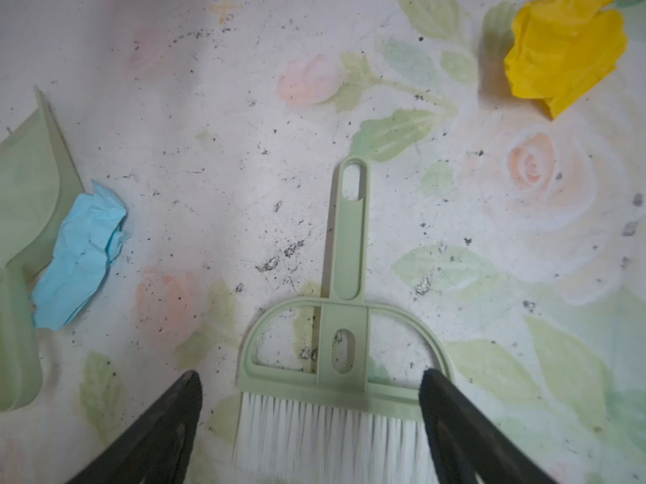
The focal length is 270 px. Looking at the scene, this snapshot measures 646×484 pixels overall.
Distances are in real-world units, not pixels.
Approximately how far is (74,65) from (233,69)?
13.6 cm

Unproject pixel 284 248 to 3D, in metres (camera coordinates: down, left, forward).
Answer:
(0.003, 0.023, 0.160)

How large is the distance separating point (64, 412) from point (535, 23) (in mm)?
334

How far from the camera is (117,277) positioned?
0.561ft

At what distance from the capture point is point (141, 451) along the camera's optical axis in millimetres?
63

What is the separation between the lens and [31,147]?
0.634 feet

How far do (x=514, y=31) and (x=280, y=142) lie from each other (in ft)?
0.45

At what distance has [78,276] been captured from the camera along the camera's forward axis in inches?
6.23

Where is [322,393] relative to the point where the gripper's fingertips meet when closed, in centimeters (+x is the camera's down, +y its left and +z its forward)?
(2.6, -0.4, 5.0)

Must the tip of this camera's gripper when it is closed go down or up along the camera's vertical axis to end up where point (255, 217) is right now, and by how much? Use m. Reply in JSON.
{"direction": "up", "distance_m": 0.062}

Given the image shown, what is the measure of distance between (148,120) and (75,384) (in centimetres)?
16.6

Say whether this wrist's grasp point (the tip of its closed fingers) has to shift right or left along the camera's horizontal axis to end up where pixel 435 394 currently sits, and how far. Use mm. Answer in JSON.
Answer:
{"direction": "right", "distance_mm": 38}

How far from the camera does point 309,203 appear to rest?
0.16 metres

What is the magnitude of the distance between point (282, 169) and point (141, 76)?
131mm

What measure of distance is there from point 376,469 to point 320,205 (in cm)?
13.1

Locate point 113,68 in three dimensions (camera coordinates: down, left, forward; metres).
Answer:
(-0.123, 0.159, 0.196)

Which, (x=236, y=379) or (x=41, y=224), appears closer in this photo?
(x=236, y=379)

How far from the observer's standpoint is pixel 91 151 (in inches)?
7.39

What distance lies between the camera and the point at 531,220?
0.15 meters

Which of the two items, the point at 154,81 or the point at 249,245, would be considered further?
the point at 154,81

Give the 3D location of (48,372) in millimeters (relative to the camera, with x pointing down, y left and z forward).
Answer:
(77, 174, 168)

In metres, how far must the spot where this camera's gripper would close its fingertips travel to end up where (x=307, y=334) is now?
0.06

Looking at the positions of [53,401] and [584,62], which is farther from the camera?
[53,401]

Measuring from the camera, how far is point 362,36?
0.571ft

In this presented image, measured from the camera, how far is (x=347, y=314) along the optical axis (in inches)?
5.91
